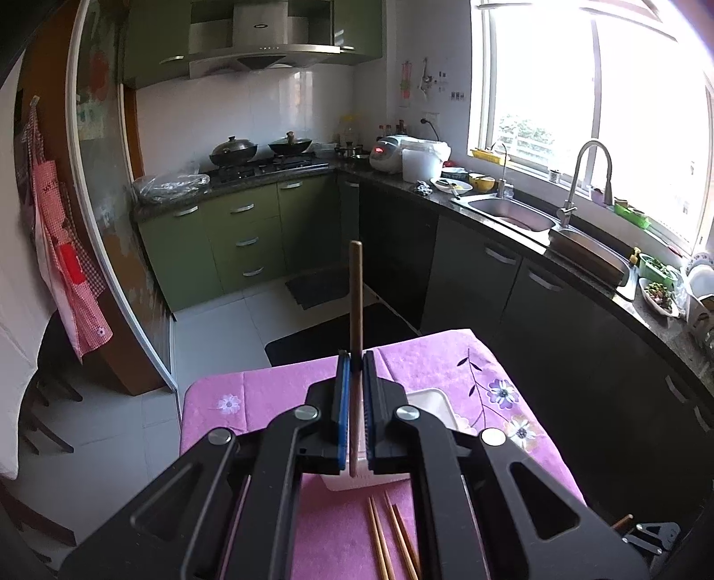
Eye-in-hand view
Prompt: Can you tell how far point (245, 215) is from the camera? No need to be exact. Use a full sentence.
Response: From the viewpoint of this photo, point (245, 215) is 1.5 m away.

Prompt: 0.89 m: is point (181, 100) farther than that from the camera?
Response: yes

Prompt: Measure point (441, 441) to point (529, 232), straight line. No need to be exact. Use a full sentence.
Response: A string stretched from point (441, 441) to point (529, 232) would measure 1.0 m.

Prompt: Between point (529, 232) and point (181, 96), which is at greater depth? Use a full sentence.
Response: Of point (529, 232) and point (181, 96), the more distant from the viewpoint is point (181, 96).

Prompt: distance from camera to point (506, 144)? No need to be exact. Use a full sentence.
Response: Along the camera's viewing axis, point (506, 144) is 1.2 m out.

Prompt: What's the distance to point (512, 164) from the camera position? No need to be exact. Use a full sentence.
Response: Measured from the camera, point (512, 164) is 1.2 m away.

